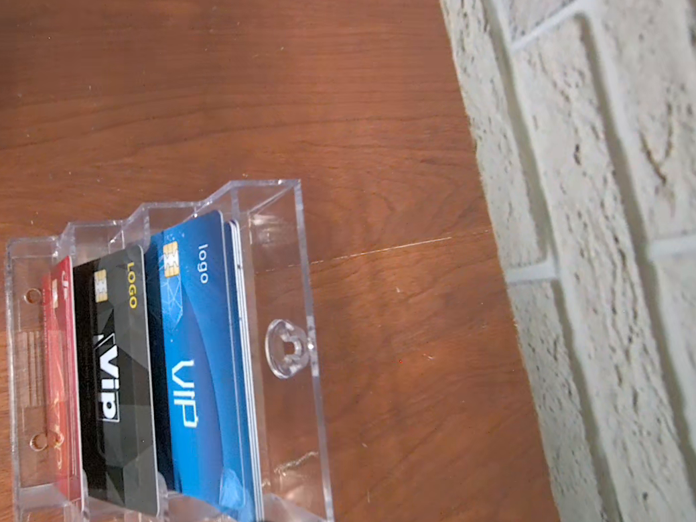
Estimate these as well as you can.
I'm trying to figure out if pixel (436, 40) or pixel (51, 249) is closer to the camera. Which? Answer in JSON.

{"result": "pixel (51, 249)"}

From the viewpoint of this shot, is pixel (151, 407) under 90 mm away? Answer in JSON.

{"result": false}

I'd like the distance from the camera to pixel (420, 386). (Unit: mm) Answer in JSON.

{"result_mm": 284}

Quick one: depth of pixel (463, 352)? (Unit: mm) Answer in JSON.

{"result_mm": 306}

